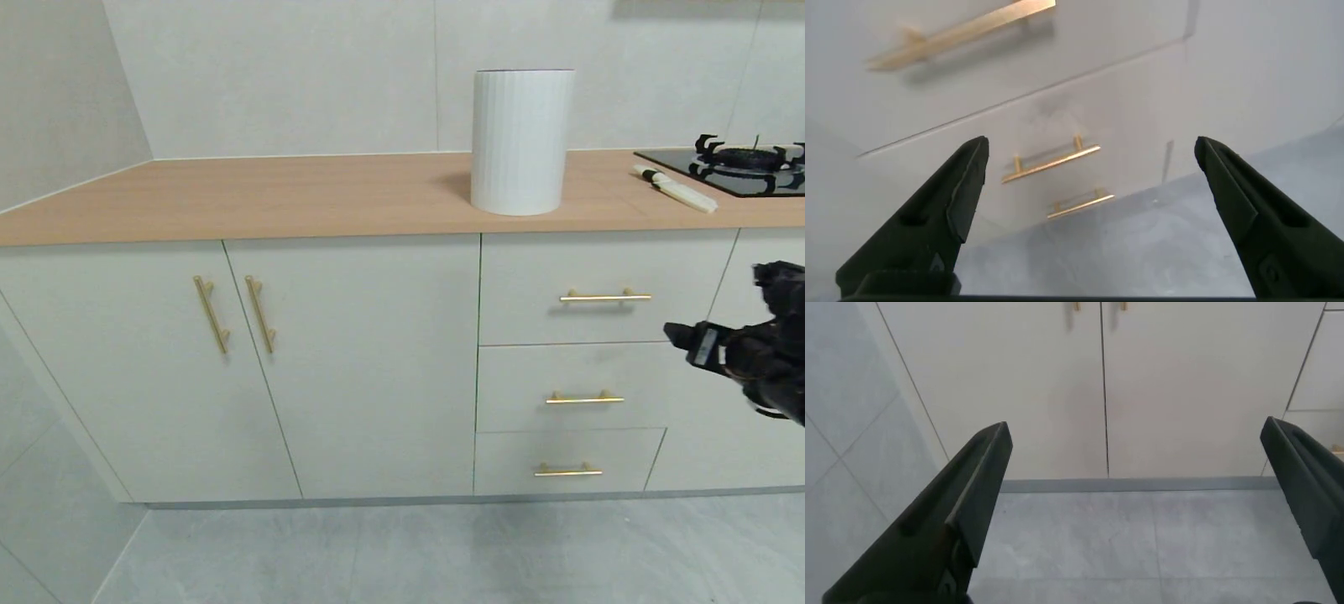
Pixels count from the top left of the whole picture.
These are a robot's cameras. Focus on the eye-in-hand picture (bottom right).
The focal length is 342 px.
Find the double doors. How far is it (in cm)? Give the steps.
Pixel: (1197, 370)
Edge pixels: (908, 367), (1300, 367)
Apparent size = 1300 - 908 = 392 px
Physical size ≈ 80.0 cm
Distance from the camera = focal length * physical size / apparent size = 342 * 80.0 / 392 = 69.8 cm
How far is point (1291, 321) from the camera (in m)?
0.629
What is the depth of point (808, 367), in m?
0.516
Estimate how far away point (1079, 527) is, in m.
0.945
